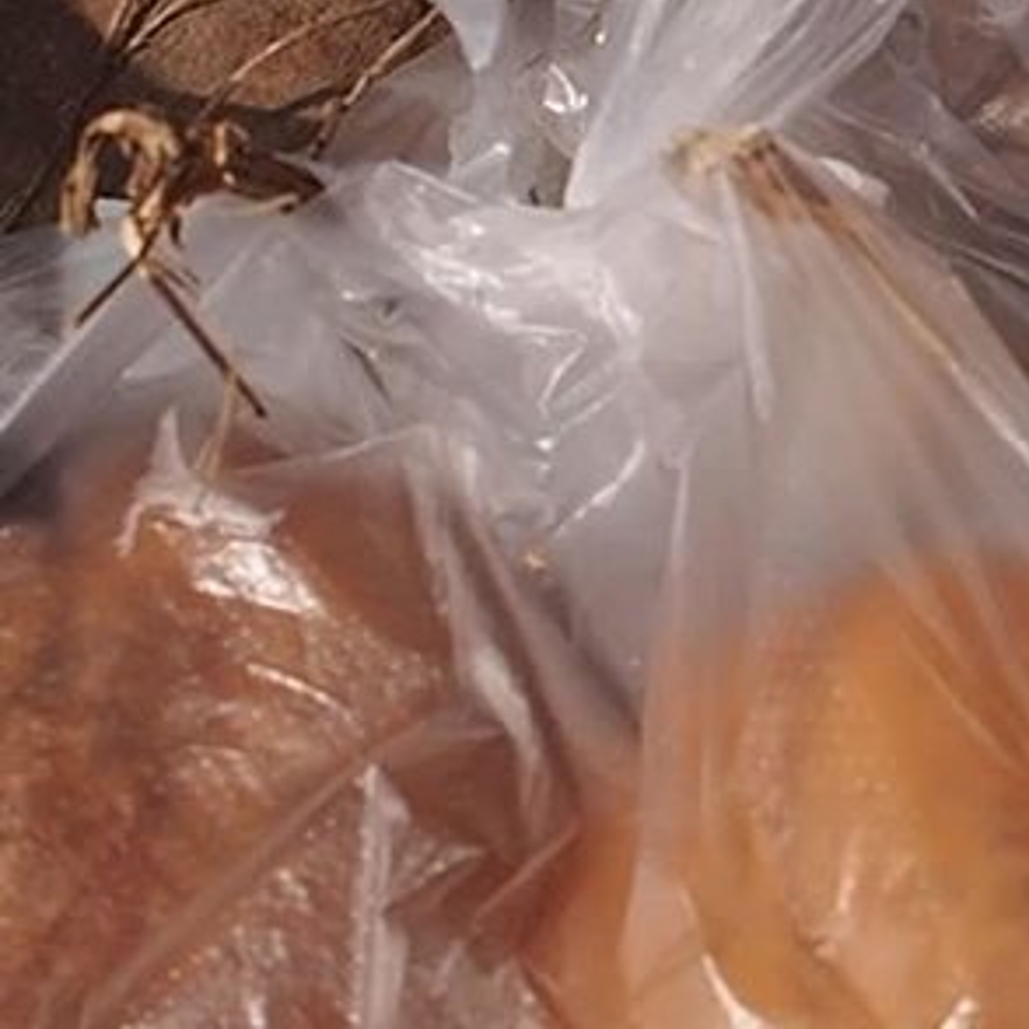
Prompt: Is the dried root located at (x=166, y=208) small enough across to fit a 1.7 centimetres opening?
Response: no

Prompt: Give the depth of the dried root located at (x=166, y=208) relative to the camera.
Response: Approximately 74.5 centimetres.

